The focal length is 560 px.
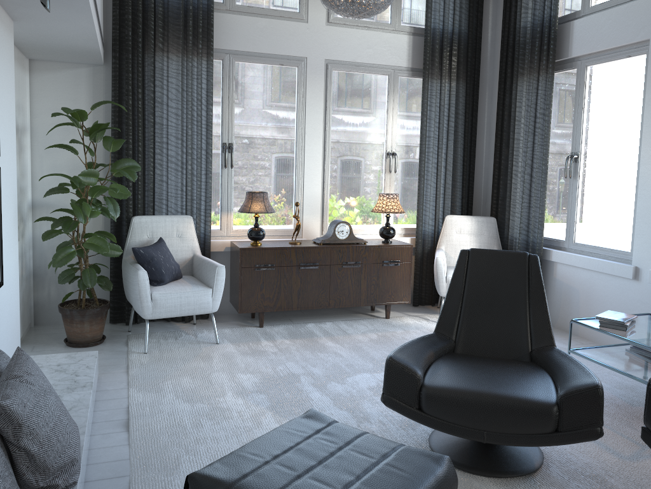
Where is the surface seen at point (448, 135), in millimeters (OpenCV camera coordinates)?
(1078, -752, 4937)

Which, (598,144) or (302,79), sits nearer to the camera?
(598,144)

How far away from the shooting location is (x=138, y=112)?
159 inches

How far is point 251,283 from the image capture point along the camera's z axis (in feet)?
13.4

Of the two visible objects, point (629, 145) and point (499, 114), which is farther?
point (499, 114)

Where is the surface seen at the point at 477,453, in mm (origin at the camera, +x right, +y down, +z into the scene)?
(622, 947, 2311)

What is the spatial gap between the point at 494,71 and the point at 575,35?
0.99m

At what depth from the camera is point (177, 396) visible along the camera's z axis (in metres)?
2.89

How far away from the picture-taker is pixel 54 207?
4.06 metres

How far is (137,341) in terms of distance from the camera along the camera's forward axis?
3776 millimetres

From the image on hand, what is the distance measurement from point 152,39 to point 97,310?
76.3 inches

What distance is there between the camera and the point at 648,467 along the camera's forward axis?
2.32 m

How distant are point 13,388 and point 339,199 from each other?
3.33 meters

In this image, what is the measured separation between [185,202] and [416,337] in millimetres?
1962

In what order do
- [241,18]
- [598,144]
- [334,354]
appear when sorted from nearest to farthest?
[334,354], [598,144], [241,18]

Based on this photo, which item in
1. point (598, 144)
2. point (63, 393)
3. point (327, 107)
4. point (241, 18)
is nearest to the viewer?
point (63, 393)

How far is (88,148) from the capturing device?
11.7 feet

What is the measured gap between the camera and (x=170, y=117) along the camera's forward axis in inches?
163

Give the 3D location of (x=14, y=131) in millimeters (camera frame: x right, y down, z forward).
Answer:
(-1591, -462, 2886)

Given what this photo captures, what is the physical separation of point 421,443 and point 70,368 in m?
1.76

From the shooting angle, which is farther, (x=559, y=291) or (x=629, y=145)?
(x=559, y=291)

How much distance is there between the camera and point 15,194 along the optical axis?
2.90 meters

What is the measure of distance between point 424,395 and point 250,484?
94 cm
